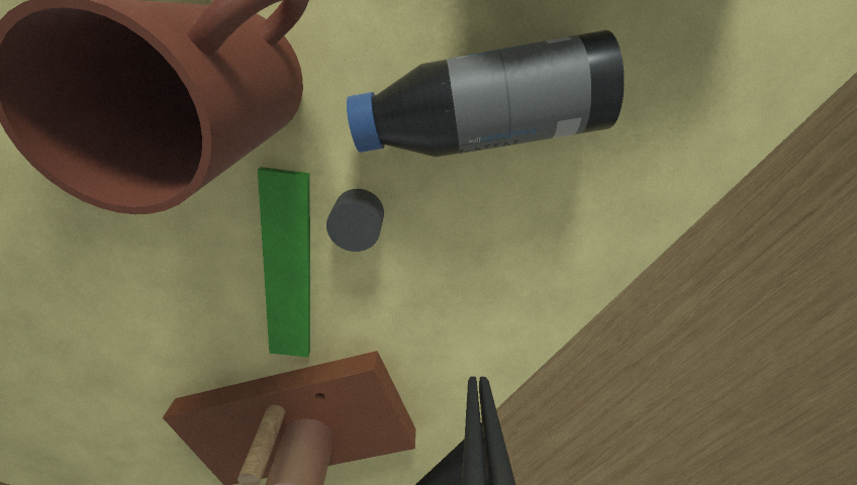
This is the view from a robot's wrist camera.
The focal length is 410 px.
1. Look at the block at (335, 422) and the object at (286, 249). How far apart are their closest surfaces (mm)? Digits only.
14
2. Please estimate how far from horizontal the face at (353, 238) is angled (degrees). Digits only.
0
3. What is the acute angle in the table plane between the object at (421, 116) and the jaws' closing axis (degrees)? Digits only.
9
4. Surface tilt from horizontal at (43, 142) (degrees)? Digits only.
90
